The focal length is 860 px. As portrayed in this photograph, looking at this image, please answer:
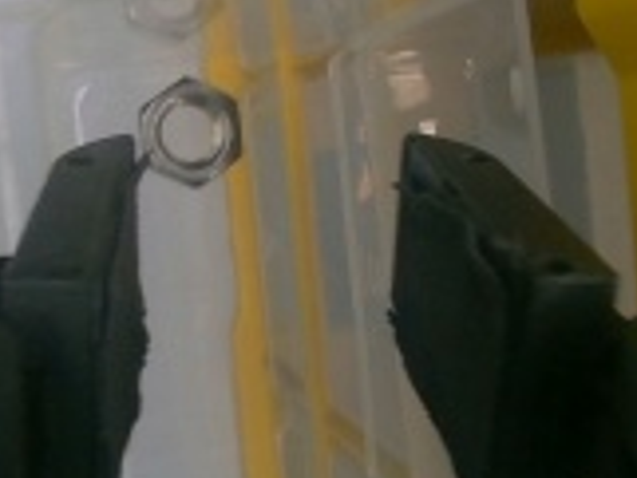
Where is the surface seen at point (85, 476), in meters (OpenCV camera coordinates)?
(-0.021, 0.021, 0.077)

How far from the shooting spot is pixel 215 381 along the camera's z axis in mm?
411

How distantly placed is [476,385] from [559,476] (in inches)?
0.42

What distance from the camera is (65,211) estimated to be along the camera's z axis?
0.085 metres

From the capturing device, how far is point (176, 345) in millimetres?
405

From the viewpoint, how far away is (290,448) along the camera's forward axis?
39.0cm

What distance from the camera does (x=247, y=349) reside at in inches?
15.75

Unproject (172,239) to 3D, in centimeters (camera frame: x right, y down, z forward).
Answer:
(-6.9, 0.0, 40.0)

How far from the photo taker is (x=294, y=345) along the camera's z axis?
14.25 inches

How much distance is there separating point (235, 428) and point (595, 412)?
0.347m

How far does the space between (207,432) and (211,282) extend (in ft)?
0.232

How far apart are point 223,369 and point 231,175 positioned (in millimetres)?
93

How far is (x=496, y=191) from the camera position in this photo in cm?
9.4

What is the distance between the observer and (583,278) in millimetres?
78

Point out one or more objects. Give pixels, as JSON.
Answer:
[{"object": "pulled-out drawer", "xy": [187, 136]}]
